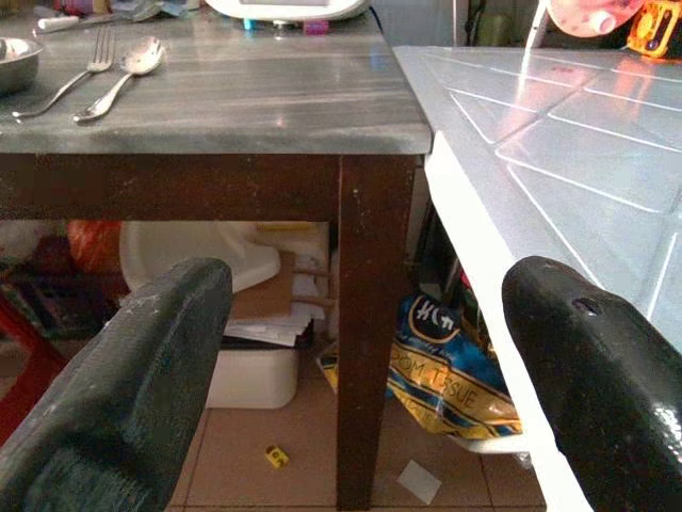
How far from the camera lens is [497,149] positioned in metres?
0.285

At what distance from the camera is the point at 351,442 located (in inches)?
24.07

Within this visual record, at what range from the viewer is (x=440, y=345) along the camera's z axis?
30.91 inches

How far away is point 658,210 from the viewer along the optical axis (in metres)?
0.222

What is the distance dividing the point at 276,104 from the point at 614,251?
0.874 feet

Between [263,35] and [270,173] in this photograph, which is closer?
[270,173]

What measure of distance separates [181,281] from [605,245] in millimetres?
186

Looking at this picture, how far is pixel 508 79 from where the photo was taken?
440 millimetres

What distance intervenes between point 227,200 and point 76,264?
2.571 feet

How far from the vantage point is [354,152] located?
1.027 feet

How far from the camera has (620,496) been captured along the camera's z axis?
63 millimetres

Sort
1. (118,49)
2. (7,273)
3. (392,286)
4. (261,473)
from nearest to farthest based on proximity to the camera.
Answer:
1. (392,286)
2. (118,49)
3. (261,473)
4. (7,273)

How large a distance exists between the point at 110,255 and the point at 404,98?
823mm

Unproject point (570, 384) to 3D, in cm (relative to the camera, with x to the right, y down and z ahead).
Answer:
(3.9, 2.2, 7.4)

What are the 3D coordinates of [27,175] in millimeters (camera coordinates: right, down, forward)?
(-255, -65, 346)

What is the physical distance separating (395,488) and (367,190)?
0.669 m

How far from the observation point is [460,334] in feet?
2.555

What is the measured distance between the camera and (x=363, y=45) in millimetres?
538

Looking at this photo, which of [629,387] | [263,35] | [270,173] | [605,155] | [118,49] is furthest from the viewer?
[263,35]

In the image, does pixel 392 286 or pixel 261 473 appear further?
pixel 261 473

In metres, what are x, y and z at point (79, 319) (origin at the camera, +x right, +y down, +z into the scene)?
(-0.649, 0.154, 1.056)

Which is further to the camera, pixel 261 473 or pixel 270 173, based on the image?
pixel 261 473

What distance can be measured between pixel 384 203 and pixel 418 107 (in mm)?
82
